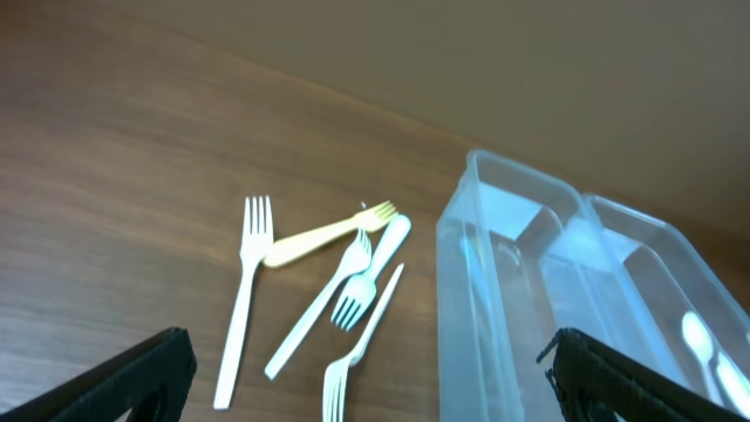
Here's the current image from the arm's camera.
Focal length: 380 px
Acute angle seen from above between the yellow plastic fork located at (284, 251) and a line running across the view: 44 degrees
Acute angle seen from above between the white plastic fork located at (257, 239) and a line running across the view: 82 degrees
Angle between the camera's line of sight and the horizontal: 39 degrees
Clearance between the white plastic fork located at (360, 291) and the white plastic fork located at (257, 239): 6.1cm
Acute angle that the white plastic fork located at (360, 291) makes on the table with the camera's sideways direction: 66 degrees
